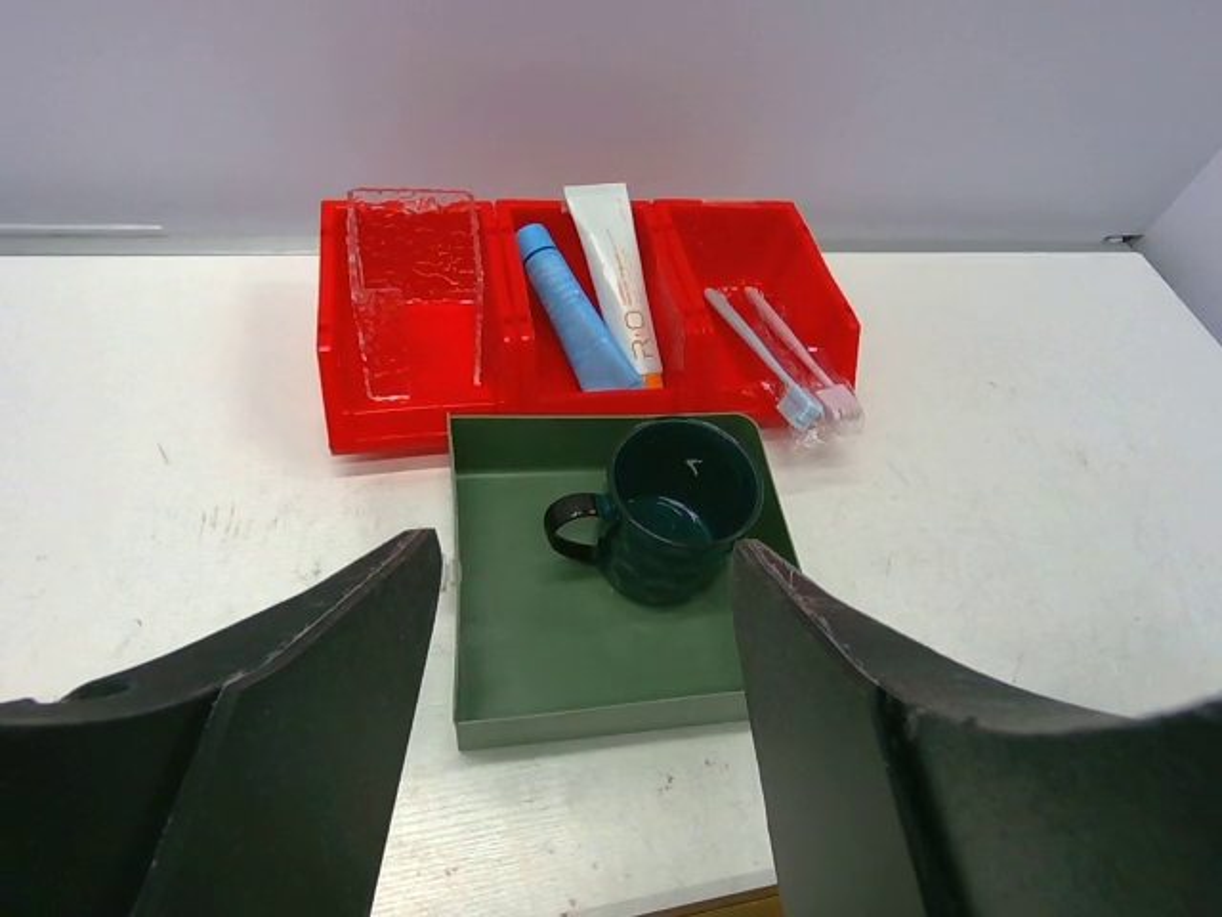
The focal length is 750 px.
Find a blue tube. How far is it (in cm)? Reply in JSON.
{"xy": [600, 363], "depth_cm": 52.6}
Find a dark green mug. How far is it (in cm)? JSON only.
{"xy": [684, 488], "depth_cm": 48.1}
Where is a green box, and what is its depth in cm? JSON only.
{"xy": [562, 660], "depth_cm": 43.6}
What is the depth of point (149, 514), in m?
0.450
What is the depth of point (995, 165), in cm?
70.0
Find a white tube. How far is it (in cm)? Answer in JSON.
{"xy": [600, 209], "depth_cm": 55.0}
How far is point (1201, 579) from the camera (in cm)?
54.1
